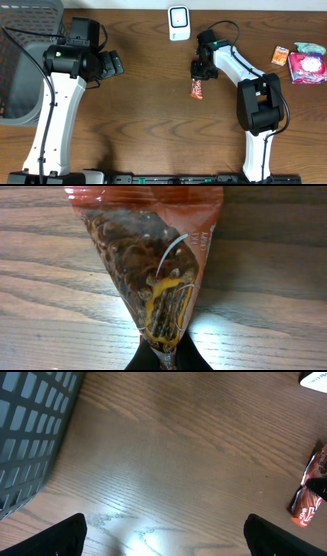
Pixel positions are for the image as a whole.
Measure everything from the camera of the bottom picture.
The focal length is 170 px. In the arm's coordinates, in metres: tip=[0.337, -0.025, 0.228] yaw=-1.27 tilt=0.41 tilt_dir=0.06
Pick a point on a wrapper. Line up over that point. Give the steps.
Wrapper: at (311, 497)
Going straight down, the gripper lands at: (151, 473)
Offset right in the picture ≈ 0.333 m
Offset up in the picture ≈ -0.048 m
Picture right, in the arm's axes = (cos(yaw), sin(yaw)) = (cos(-1.27), sin(-1.27)) = (0.296, -0.955)
Picture up, in the arm's axes = (-sin(yaw), cos(yaw)) = (0.955, 0.296)
Move = offset right * picture right + offset up * picture up = 0.333 * (0.296, -0.955) + (-0.048) * (0.955, 0.296) = (0.053, -0.332) m
New position = tip + move = (0.337, -0.025) + (0.053, -0.332) = (0.390, -0.357) m
Length of the move = sqrt(0.053^2 + (-0.332)^2) = 0.336 m
Lined up to begin with (within 0.02 m)? 0.336 >= 0.02, so no
